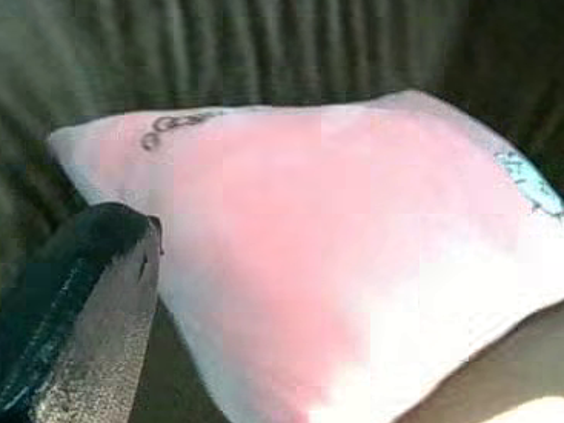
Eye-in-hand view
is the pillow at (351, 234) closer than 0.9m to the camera Yes
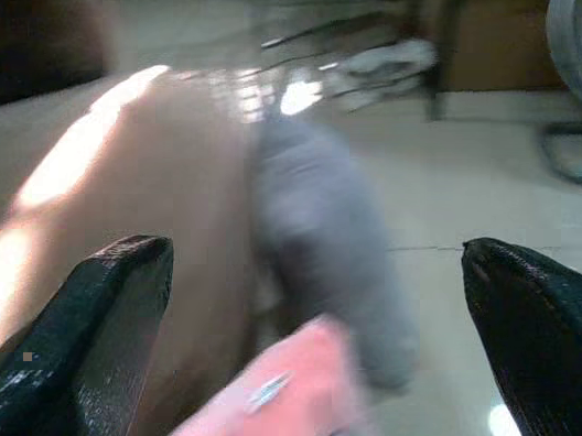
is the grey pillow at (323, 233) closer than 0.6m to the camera Yes
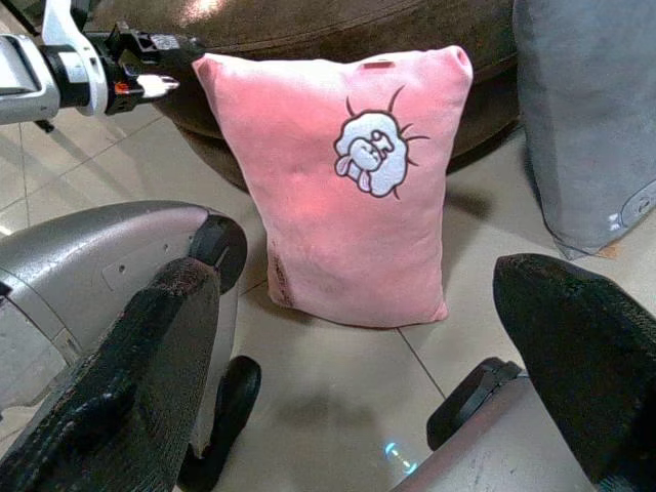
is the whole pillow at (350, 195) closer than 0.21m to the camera No
